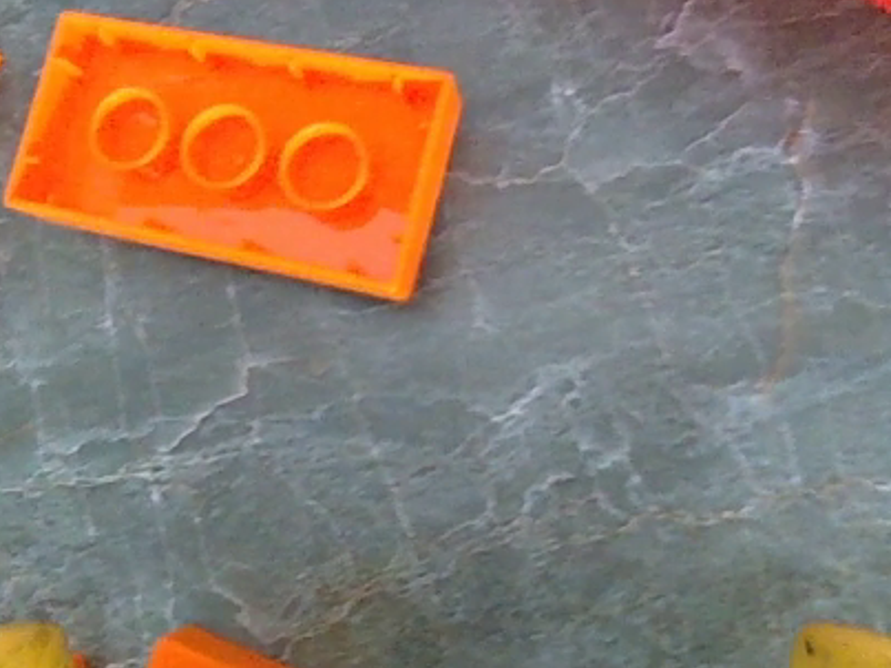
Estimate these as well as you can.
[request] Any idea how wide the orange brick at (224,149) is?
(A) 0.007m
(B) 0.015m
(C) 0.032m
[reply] C
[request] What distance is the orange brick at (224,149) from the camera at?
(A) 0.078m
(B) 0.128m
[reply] B
